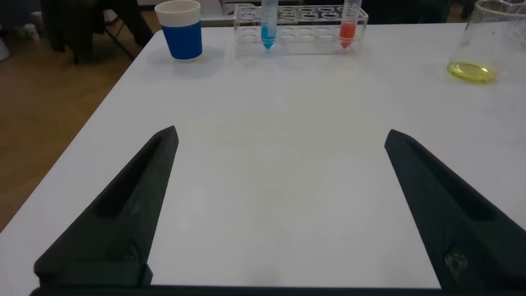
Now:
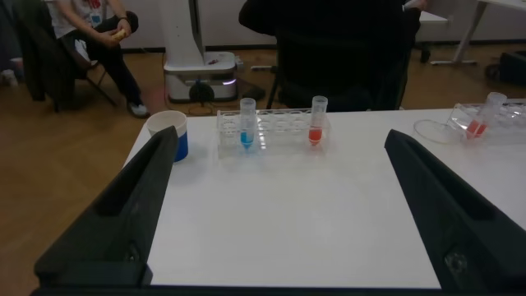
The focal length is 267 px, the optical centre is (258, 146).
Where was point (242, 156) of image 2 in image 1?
[263, 57]
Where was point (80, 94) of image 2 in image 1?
[99, 49]
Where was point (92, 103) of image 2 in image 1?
[110, 56]
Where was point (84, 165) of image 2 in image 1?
hidden
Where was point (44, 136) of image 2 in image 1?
[65, 86]
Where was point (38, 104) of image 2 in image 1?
[58, 56]
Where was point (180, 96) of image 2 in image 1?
hidden
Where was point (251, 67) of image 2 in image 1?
hidden
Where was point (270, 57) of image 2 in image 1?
hidden
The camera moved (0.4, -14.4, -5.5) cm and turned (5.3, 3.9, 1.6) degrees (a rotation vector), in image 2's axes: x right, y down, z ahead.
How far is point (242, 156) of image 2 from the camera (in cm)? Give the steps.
In image 1: (263, 57)
Lens distortion: small
Without the rotation = (263, 57) rotated by (-5.3, -3.9, -1.6) degrees = (243, 84)
Disparity in y = 84 - 156 = -72 px
Pixels from centre = 84 - 146 = -62 px
Depth = (focal length * move down - pixels from centre * move ahead) / disparity = (267 * (-14.4) - (-62) * (-5.5)) / (-72) = (-3844.8 - 341) / (-72) = -4185.8 / (-72) = 58.1 cm
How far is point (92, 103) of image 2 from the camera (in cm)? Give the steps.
In image 1: (110, 56)
Lens distortion: small
Without the rotation = (110, 56) rotated by (-5.3, -3.9, -1.6) degrees = (87, 84)
Disparity in y = 84 - 103 = -19 px
Pixels from centre = 84 - 146 = -62 px
Depth = (focal length * move down - pixels from centre * move ahead) / disparity = (267 * (-14.4) - (-62) * (-5.5)) / (-19) = (-3844.8 - 341) / (-19) = -4185.8 / (-19) = 220.3 cm
